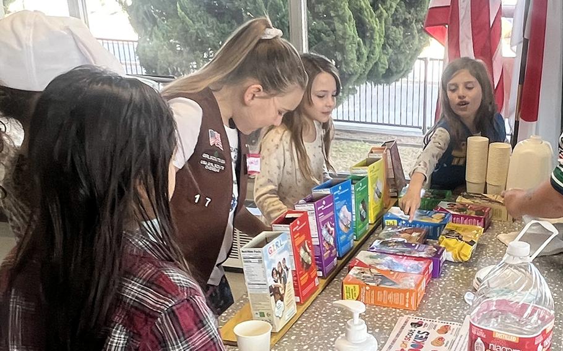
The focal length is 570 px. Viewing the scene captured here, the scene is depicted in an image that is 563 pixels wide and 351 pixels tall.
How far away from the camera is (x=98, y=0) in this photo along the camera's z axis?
378 cm

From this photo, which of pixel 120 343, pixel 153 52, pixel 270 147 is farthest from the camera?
pixel 153 52

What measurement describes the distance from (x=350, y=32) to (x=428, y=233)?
1.90 metres

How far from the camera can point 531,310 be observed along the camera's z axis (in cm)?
98

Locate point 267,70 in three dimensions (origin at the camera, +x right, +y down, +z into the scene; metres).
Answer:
(-0.04, -0.29, 1.58)

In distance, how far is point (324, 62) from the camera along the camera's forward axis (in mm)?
2102

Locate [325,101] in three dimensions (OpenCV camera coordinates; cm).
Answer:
(16, -27, 206)

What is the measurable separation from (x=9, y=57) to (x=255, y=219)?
0.90m

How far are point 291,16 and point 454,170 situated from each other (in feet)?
5.06

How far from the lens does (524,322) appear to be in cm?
97

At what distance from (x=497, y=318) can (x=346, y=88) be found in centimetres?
243

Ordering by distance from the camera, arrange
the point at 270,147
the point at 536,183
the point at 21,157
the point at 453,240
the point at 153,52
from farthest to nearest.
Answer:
the point at 153,52 > the point at 270,147 > the point at 536,183 > the point at 453,240 > the point at 21,157

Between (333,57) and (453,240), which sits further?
(333,57)

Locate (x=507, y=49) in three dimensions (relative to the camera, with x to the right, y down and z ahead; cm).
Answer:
(101, -56, 255)

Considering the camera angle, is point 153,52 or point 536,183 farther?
point 153,52

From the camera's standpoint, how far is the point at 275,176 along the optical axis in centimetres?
198

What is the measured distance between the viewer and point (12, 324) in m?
0.76

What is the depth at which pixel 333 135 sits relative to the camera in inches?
88.3

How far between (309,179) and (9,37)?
1.11m

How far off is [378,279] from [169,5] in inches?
109

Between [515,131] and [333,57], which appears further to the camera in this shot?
[333,57]

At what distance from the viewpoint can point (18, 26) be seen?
1.17m

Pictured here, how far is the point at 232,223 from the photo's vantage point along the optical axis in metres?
1.69
